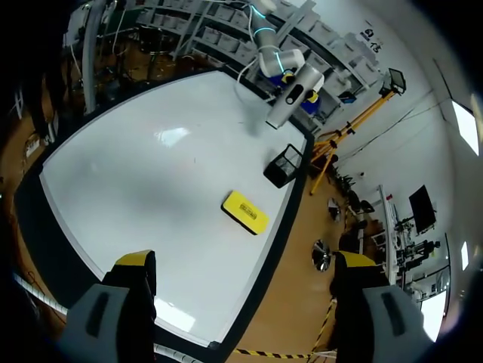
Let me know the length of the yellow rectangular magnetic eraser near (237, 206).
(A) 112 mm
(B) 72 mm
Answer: (A) 112 mm
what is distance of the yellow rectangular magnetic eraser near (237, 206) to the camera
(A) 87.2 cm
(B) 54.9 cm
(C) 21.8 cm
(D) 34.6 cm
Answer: (D) 34.6 cm
